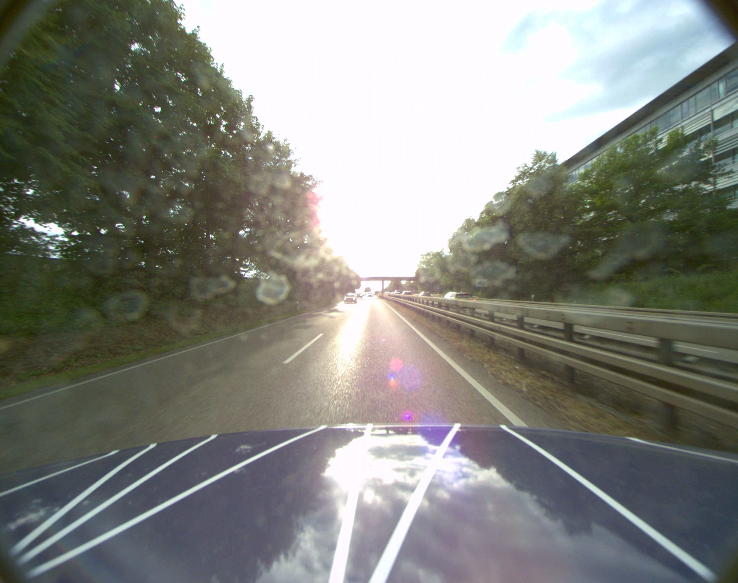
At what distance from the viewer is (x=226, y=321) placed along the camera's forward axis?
651 inches

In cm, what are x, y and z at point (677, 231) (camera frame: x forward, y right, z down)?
(1951, 2313, -472)

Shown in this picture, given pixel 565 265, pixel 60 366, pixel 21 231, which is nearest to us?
pixel 60 366

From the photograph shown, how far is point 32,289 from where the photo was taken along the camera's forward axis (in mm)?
8391

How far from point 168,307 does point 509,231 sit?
32551mm

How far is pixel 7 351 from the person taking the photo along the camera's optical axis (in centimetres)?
709

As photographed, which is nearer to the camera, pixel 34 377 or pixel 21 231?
pixel 34 377

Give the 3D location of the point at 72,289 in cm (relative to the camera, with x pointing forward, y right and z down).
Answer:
(1030, -1184, -20)

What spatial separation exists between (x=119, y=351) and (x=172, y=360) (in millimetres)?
4058

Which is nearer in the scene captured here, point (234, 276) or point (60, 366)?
point (60, 366)

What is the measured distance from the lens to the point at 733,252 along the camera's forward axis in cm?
2128

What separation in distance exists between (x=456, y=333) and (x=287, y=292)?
1069 inches

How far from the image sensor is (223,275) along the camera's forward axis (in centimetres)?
1752

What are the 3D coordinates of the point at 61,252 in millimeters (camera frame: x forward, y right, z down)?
(10656, -12714, -1729)

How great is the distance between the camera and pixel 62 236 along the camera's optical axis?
32.0 feet

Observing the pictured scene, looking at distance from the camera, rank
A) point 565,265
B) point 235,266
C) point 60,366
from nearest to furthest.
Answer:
point 60,366, point 235,266, point 565,265

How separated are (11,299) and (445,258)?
48.9 meters

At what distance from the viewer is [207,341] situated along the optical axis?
10.5 m

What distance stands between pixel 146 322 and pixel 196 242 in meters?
6.17

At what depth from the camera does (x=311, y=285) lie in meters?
47.4

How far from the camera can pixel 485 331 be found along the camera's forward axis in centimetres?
604

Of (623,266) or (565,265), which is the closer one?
(565,265)

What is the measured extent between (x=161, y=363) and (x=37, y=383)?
2.94 meters
